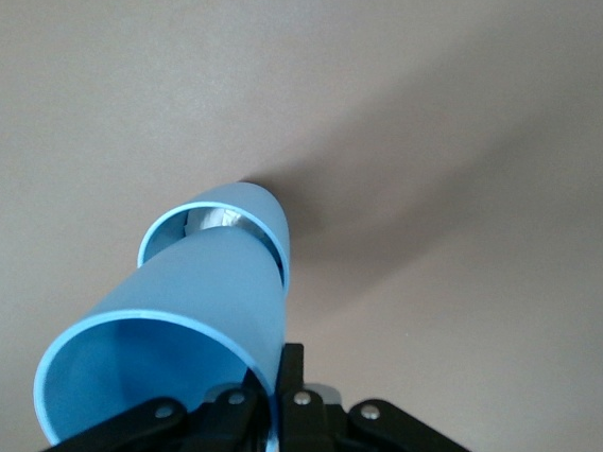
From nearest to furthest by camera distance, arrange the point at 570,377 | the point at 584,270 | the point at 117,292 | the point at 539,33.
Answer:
the point at 117,292, the point at 539,33, the point at 584,270, the point at 570,377

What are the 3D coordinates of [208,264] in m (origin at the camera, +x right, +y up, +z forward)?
(-0.033, -0.014, 0.146)

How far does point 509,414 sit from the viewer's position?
355mm

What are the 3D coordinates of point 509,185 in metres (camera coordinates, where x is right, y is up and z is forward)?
(0.151, 0.030, 0.295)

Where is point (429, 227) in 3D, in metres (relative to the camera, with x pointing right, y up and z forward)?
(0.097, -0.001, 0.308)

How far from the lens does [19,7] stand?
10.99 inches

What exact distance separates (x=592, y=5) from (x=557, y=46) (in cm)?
3.0

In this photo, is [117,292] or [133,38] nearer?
[117,292]

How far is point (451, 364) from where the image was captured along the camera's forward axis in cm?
34.3

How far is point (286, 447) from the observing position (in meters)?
0.091

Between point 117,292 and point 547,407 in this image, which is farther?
point 547,407

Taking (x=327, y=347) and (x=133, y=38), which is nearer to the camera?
(x=133, y=38)

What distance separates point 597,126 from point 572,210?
0.200 feet

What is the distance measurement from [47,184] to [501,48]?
1.129ft

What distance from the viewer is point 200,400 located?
166 mm

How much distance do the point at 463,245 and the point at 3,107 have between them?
35.7 centimetres

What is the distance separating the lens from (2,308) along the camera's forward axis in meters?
0.353

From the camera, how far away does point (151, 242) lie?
0.713ft

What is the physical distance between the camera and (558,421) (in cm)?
35.4

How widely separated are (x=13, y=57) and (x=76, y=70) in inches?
1.80

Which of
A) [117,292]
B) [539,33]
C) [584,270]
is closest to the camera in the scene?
[117,292]

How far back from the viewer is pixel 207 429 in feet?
0.341

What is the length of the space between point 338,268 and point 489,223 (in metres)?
0.119
